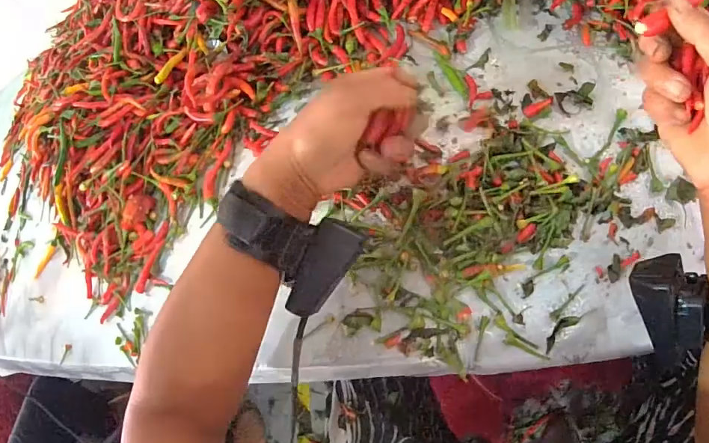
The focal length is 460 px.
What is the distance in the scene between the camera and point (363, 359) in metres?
0.330

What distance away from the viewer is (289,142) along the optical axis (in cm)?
28.4

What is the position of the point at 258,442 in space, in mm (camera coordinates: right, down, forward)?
(-257, 548, 1049)

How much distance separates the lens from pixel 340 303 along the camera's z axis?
356 millimetres

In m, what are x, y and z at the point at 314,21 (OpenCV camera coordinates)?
(-0.048, -0.212, 0.457)

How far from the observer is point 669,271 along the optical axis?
0.701 ft

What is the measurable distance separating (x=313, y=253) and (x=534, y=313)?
6.35 inches

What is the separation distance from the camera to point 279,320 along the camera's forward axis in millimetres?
365

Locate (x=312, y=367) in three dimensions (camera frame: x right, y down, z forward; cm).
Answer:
(-3.4, 10.9, 33.3)

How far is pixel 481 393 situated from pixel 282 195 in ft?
2.332

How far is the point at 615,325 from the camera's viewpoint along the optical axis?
0.278 metres

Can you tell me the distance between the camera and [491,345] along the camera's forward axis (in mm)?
306

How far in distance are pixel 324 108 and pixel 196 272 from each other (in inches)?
5.07

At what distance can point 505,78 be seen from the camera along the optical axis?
1.266ft

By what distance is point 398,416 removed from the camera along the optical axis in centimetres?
50.6
